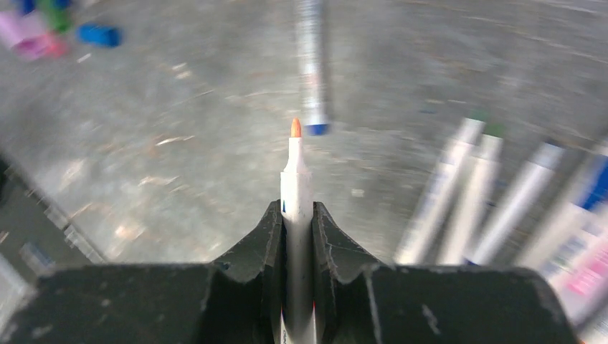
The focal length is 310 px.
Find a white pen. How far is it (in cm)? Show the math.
Position in the image: (533, 178)
Opposite edges: (503, 196), (526, 211)
Span in the image = sqrt((526 - 503)**2 + (211 - 196)**2) = 27 px
Actual span ~ 1.5 cm
Depth = focal length * actual span / span in the image = 310 * 1.5 / 27 = 17.2 cm
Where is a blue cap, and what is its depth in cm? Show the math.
Position in the image: (94, 34)
Opposite edges: (77, 31), (121, 38)
Span in the image = sqrt((121 - 77)**2 + (38 - 31)**2) = 45 px
Actual span ~ 3.6 cm
Depth = focal length * actual span / span in the image = 310 * 3.6 / 45 = 24.8 cm
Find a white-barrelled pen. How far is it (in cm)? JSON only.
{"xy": [296, 175], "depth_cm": 11.5}
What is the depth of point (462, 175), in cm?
18.3
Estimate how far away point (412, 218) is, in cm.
20.2
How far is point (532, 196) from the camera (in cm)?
17.6
